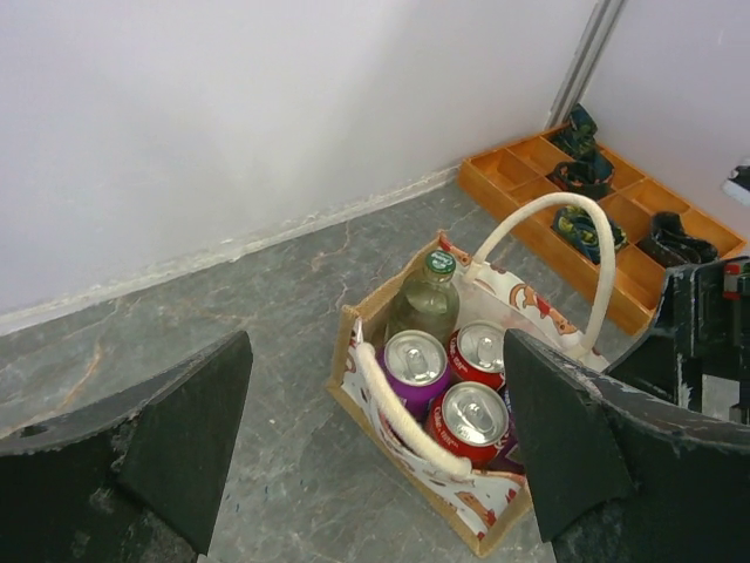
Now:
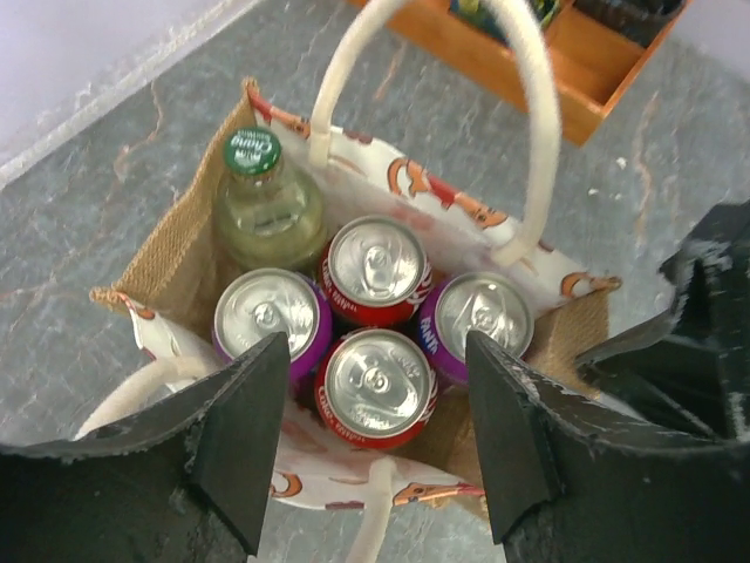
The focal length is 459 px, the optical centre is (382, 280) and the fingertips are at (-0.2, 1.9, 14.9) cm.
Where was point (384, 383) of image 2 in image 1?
[478, 414]
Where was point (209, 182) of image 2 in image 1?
[407, 273]
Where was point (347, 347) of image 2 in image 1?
[459, 387]
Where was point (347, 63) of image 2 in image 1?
[501, 235]
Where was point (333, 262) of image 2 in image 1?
[459, 339]
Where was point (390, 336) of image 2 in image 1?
[486, 390]
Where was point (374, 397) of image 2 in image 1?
[470, 420]
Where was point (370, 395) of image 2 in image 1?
[468, 419]
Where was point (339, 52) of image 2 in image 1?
[499, 226]
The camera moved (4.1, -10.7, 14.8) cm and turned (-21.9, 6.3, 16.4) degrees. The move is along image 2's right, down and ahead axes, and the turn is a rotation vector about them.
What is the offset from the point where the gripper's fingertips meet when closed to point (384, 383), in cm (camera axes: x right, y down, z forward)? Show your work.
Match in image 1: (478, 414)
Lens distortion: small
Without the rotation = (478, 414) rotated by (21.9, -6.3, -16.4) degrees = (432, 212)
Shift in y = 212 − 383 = -171 px
Pixels from centre = 212 − 280 = -68 px
Depth = (focal length × move down − pixels from centre × move ahead) / shift = (459 × (-10.7) − (-68) × 14.8) / (-171) = (-4911.3 − (-1006.4)) / (-171) = -3904.9 / (-171) = 22.8 cm
Right of the camera = (x − centre x) × depth / focal length = (384 − 382) × 22.8 / 459 = 0.1 cm
Down from the camera = (y − centre y) × depth / focal length = (383 − 280) × 22.8 / 459 = 5.1 cm
Offset = (right, down, depth) − fingertips = (0.1, 5.1, 22.8) − (-0.2, 1.9, 14.9) = (0.3, 3.2, 7.9) cm
Is that point where the fingertips would close? no
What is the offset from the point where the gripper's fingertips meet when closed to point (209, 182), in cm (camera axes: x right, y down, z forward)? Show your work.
Match in image 1: (407, 273)
Lens distortion: small
Without the rotation = (407, 273) rotated by (21.9, -6.3, -16.4) degrees = (327, 90)
Shift in x = 327 − 209 = 118 px
Pixels from centre = 327 − 382 = -55 px
Depth = (focal length × move right − pixels from centre × move ahead) / shift = (459 × 4.1 − (-55) × 14.8) / 118 = (1881.9 − (-814)) / 118 = 2695.9 / 118 = 22.8 cm
Right of the camera = (x − centre x) × depth / focal length = (209 − 382) × 22.8 / 459 = -8.6 cm
Down from the camera = (y − centre y) × depth / focal length = (182 − 280) × 22.8 / 459 = -4.9 cm
Offset = (right, down, depth) − fingertips = (-8.6, -4.9, 22.8) − (-0.2, 1.9, 14.9) = (-8.4, -6.8, 7.9) cm
Is that point where the fingertips would close? no
